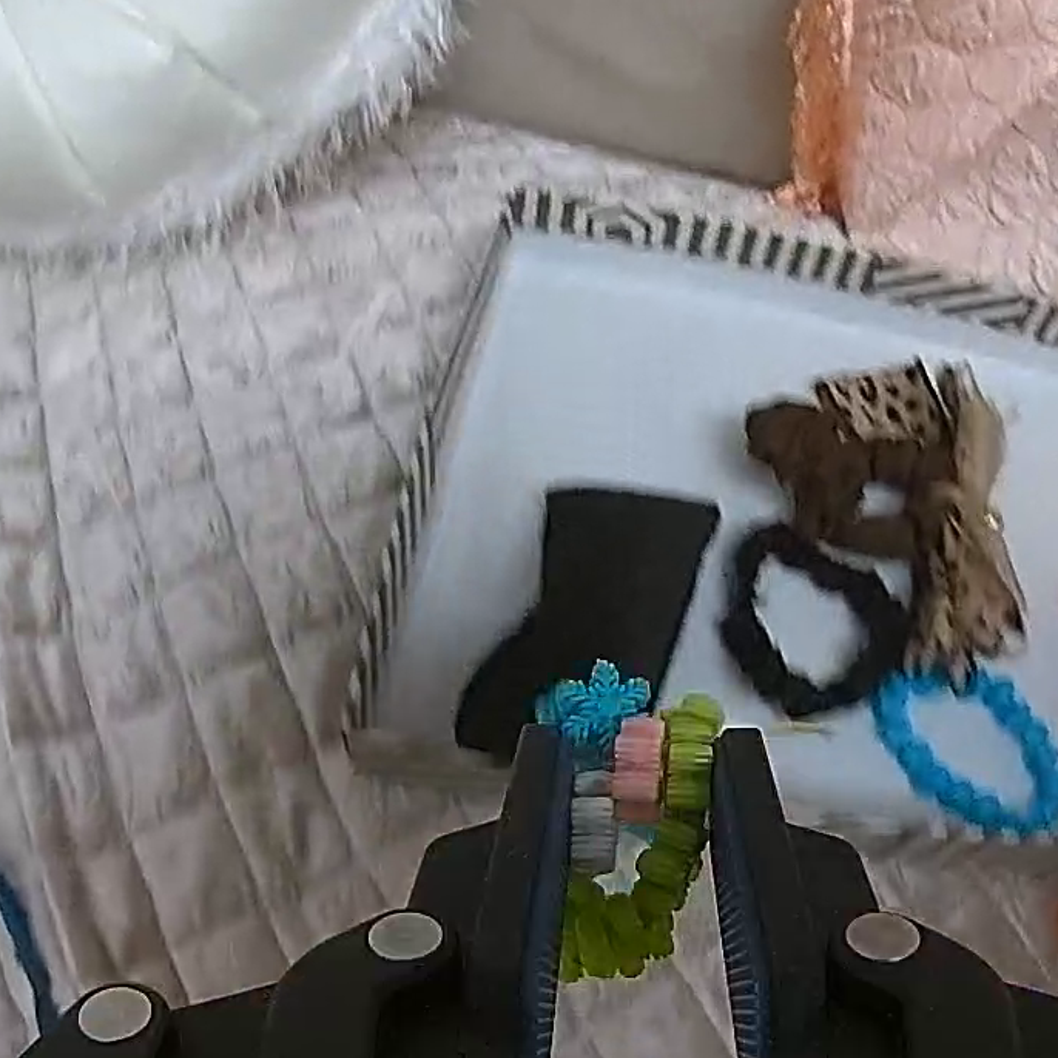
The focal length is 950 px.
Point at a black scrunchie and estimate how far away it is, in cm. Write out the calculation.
Location: (881, 614)
Endpoints: (735, 547), (871, 692)
Span in the image = sqrt((871 - 735)^2 + (692 - 547)^2) = 199 px
Physical span ≈ 6.3 cm
Distance = focal length * physical span / span in the image = 950 * 6.3 / 199 = 30.1 cm
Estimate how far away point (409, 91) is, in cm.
34.0
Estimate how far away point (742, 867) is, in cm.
9.1
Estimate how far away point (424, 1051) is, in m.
0.069
